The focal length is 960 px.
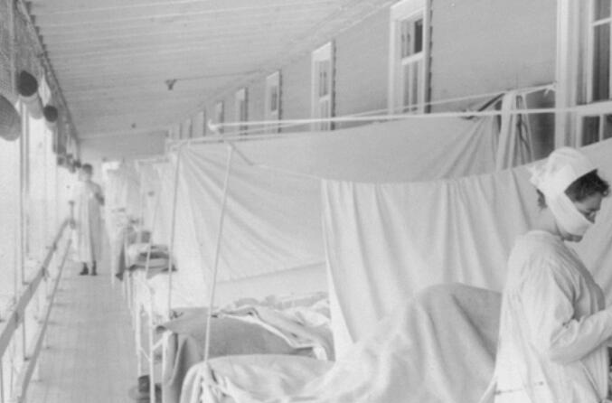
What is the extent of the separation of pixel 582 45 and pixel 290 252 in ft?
6.74

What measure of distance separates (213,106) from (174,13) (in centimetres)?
890

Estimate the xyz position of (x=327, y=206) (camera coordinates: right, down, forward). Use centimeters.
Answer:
(10, 2, 452)

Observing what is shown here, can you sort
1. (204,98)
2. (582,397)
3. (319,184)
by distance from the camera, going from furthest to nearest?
(204,98) → (319,184) → (582,397)

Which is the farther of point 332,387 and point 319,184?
point 319,184

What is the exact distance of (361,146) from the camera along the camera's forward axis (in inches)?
217

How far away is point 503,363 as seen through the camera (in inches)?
126

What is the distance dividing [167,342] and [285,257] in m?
1.13

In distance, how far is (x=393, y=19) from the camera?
802cm

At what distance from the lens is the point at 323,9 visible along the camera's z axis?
8367 mm

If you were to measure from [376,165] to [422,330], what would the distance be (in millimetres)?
1749

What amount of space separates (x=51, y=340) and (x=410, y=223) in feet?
20.8

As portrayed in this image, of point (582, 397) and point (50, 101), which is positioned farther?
point (50, 101)

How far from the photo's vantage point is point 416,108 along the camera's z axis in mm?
7445

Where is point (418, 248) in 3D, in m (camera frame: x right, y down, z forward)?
(0.54, 0.22, 4.62)

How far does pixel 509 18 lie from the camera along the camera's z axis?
236 inches

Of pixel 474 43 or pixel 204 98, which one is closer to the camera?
pixel 474 43

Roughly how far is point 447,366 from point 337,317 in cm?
79

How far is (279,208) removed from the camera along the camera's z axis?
5798 mm

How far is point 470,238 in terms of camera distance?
4.66 meters

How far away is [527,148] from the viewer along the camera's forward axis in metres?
5.64

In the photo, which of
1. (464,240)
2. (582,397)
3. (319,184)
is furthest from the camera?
(319,184)

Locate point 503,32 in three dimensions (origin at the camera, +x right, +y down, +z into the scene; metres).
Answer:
(1.23, -1.04, 6.06)
